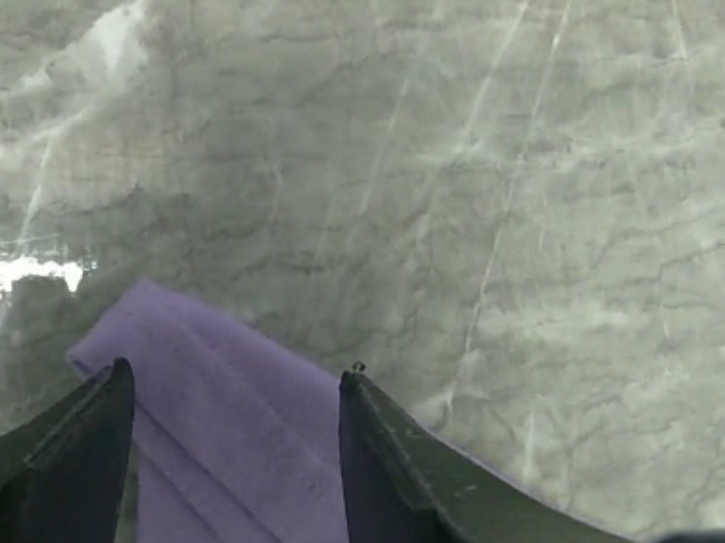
What depth would a depth sensor at the camera report for the spot at (618, 286)? Measure in cm.
Answer: approximately 18.5cm
Find the depth of the spot at (196, 250). Measure in cm.
Answer: approximately 15.6cm
Give me the range from the camera to the spot at (444, 438). Measure in cm.
Answer: approximately 17.4cm
The spot at (206, 56) or the spot at (656, 71): which one is nearer the camera?
Answer: the spot at (206, 56)
